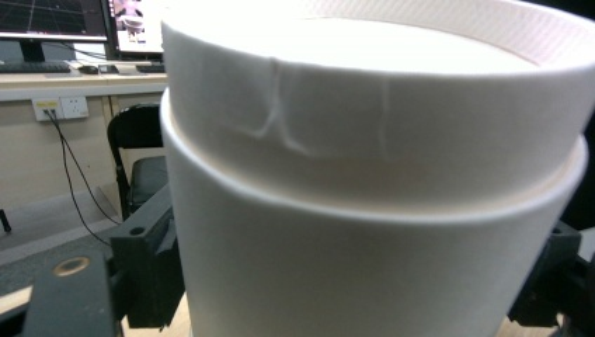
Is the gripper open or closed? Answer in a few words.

Open, around a white object

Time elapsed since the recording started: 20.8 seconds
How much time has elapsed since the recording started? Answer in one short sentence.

20.8 seconds have elapsed since the recording started.

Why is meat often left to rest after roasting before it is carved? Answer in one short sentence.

Resting helps the meat keep its juices when it is cut.

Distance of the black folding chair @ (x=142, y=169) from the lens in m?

1.3

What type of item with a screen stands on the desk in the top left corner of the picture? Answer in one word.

Monitor

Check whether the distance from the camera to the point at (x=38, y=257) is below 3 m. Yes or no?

Yes.

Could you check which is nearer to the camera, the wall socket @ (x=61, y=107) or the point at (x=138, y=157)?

wall socket @ (x=61, y=107)

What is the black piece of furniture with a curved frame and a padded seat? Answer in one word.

Chair

